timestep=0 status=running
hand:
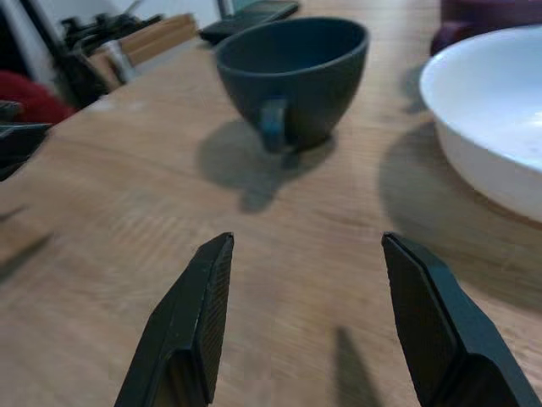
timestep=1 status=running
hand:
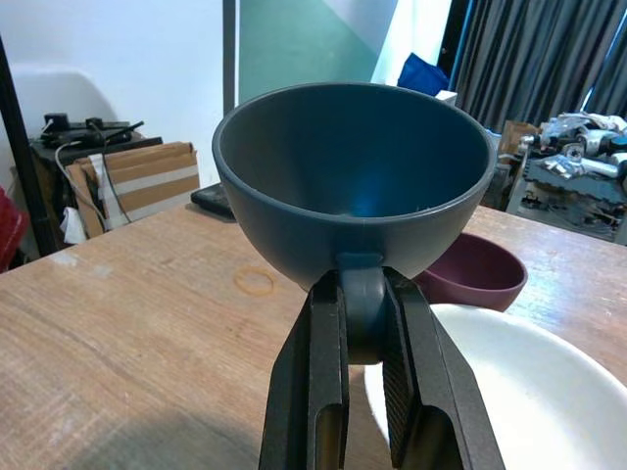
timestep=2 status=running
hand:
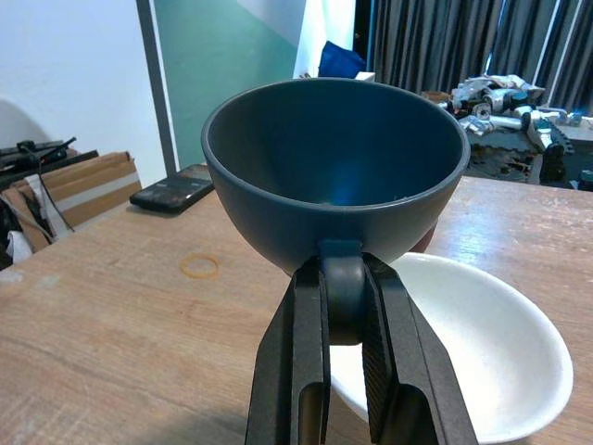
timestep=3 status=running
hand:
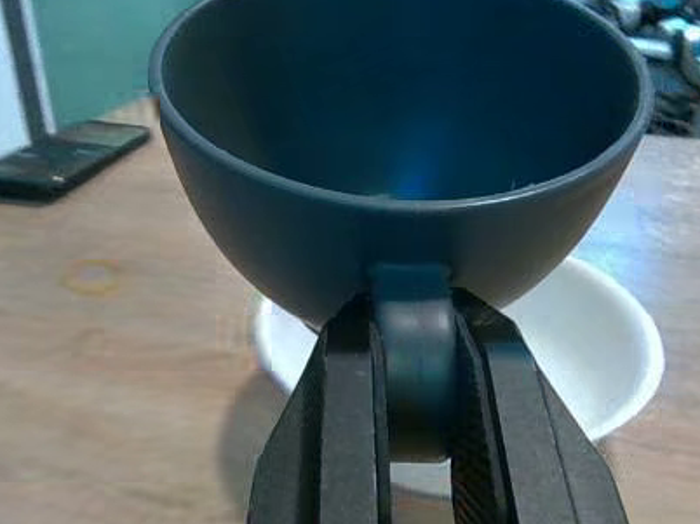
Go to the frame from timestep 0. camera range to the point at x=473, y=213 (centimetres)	15.3
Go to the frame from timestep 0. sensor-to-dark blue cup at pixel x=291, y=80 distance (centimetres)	17.0
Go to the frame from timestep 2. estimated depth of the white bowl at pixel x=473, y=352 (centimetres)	24.1
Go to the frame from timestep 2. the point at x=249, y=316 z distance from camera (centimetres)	29.1
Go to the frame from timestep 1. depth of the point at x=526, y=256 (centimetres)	46.3
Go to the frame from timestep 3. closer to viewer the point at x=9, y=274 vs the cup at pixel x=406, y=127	cup at pixel x=406, y=127
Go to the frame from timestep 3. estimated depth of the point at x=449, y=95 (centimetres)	17.5
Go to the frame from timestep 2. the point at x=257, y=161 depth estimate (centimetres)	16.4
